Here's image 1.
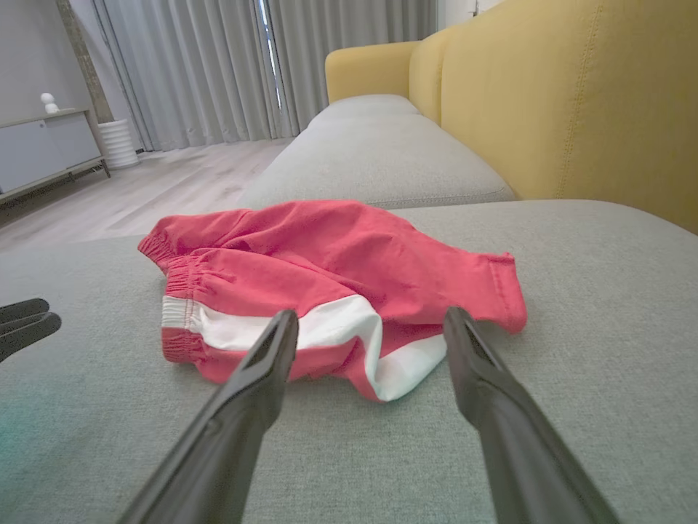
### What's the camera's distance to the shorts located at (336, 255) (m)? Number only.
0.251

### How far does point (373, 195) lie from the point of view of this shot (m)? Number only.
0.658

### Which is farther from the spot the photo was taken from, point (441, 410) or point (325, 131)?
point (325, 131)

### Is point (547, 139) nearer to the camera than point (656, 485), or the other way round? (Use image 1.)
point (656, 485)

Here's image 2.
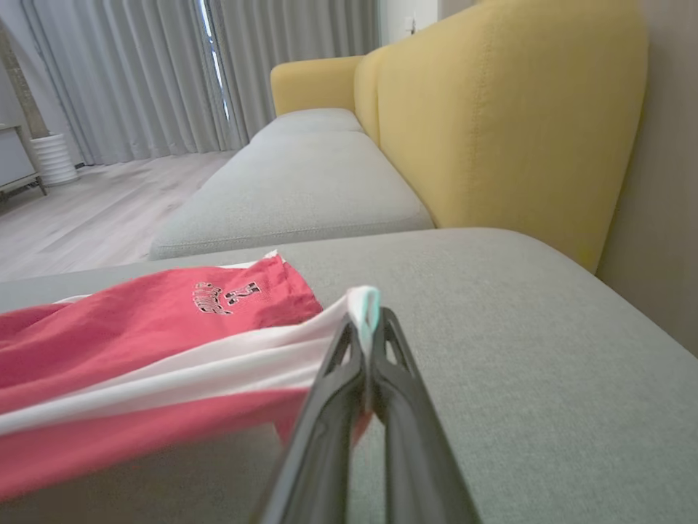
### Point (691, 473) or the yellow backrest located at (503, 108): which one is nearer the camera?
point (691, 473)

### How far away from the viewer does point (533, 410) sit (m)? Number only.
0.229

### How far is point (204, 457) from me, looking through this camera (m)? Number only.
0.219

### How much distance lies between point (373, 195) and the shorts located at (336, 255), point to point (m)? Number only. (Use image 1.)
0.427

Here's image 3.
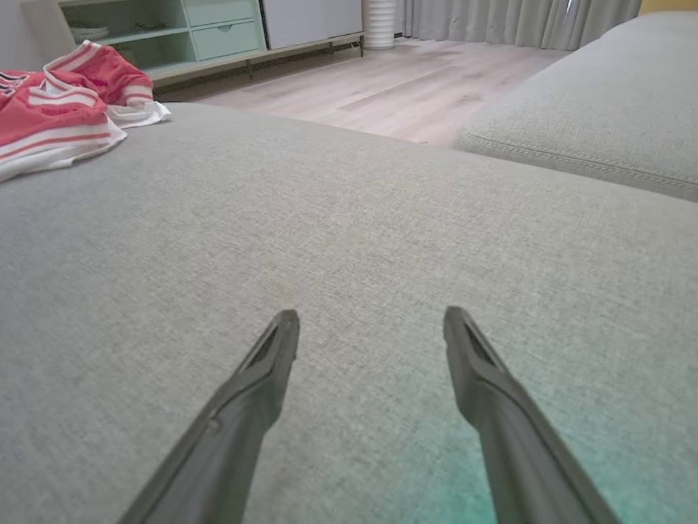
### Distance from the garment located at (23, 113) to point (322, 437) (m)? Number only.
0.392

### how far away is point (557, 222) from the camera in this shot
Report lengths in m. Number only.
0.195

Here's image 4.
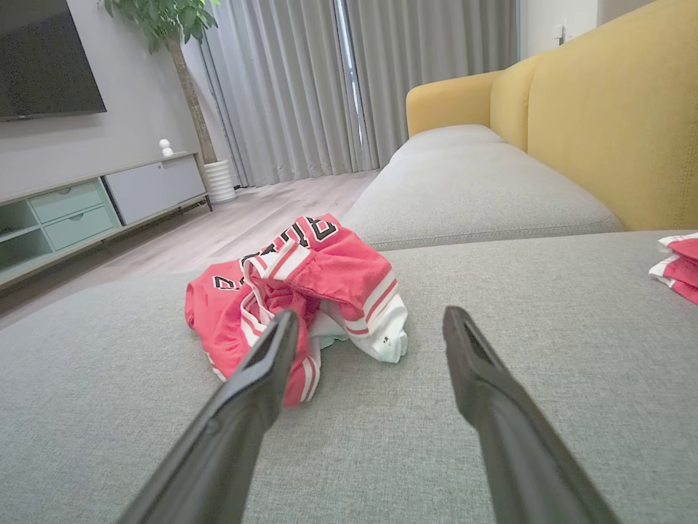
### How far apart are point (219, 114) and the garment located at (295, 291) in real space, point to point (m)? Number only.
4.347

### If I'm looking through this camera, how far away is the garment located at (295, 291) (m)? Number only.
0.265

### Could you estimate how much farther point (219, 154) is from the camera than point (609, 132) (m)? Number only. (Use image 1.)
2.760

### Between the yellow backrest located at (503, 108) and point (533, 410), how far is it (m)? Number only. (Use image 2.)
0.482

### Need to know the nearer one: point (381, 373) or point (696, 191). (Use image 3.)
point (381, 373)

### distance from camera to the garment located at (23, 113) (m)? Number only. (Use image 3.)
0.320

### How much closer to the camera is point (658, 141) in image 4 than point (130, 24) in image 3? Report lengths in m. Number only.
1.346

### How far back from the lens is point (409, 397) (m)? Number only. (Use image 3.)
0.114

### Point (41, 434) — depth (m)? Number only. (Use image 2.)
0.166

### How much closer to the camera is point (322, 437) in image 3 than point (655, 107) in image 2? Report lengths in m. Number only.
0.448

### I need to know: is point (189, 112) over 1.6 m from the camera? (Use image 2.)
yes

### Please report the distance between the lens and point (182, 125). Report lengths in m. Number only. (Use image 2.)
3.613

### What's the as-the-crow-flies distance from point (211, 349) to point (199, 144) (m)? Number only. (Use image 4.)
3.902

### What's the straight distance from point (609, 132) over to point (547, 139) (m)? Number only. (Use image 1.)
0.091

